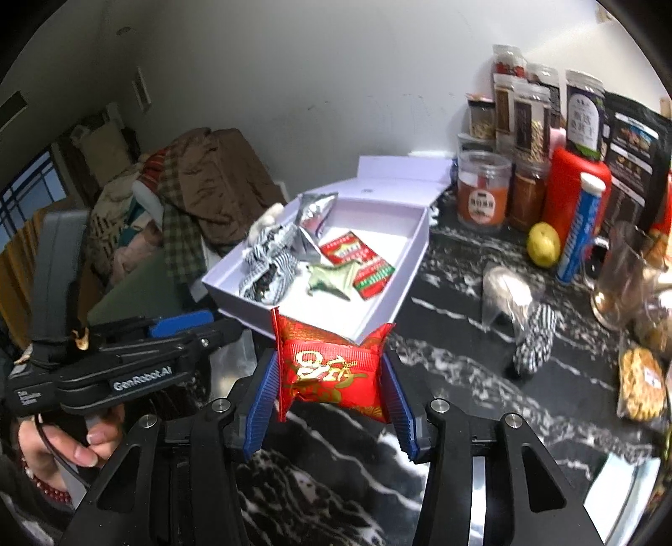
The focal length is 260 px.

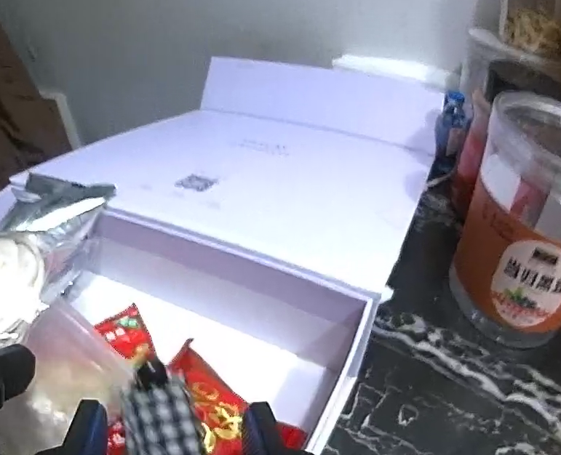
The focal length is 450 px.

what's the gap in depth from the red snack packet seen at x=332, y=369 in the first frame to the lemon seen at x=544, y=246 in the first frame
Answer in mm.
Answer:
approximately 140 millimetres
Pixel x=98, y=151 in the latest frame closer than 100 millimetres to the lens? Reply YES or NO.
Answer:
NO
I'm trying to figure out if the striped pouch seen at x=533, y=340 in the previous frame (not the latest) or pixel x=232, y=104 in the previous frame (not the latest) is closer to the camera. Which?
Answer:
the striped pouch seen at x=533, y=340 in the previous frame (not the latest)
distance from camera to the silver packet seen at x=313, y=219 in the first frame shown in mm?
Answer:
approximately 370 millimetres
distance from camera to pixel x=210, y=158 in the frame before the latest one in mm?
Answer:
approximately 724 millimetres
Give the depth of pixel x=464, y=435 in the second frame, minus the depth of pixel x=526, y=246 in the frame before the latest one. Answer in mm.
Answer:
-121 millimetres
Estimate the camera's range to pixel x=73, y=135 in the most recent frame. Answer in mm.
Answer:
approximately 782 millimetres
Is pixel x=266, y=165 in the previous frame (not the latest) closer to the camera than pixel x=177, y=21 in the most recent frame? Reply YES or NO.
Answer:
NO
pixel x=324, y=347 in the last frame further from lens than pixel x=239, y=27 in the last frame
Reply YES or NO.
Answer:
NO
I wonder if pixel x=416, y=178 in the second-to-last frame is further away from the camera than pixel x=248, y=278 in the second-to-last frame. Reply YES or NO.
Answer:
YES
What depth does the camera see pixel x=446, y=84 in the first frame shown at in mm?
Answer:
approximately 383 millimetres
